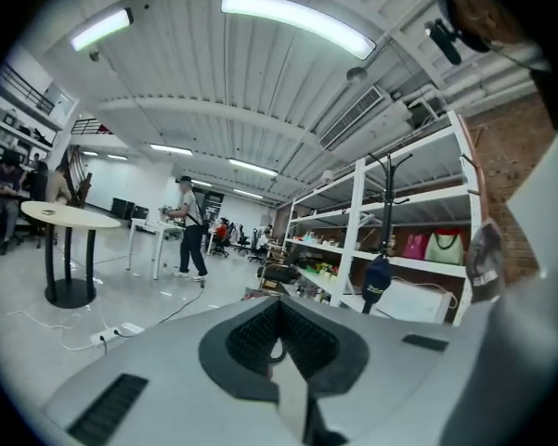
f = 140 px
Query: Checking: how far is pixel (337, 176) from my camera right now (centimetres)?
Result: About 286.5 centimetres
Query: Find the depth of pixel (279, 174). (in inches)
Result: About 168.9 inches
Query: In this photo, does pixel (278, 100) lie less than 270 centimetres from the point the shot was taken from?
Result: Yes
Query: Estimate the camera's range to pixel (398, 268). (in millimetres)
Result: About 1240 millimetres
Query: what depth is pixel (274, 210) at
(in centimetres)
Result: About 575.8 centimetres
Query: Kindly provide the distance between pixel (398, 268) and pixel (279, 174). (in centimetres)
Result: About 388.2 centimetres
